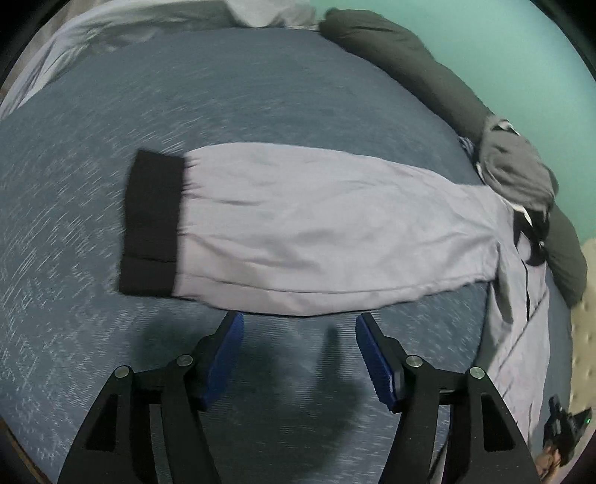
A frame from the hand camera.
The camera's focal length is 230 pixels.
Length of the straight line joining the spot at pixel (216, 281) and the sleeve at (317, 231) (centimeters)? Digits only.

9.1

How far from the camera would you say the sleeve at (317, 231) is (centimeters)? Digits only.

19.3

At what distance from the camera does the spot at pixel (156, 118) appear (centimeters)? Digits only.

20.6

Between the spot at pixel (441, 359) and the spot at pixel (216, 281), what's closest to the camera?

spot at pixel (216, 281)

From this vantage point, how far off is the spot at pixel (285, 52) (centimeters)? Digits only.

42.7

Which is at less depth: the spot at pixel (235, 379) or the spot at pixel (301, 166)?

spot at pixel (235, 379)

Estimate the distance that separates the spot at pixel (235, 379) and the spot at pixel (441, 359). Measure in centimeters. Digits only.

20.9

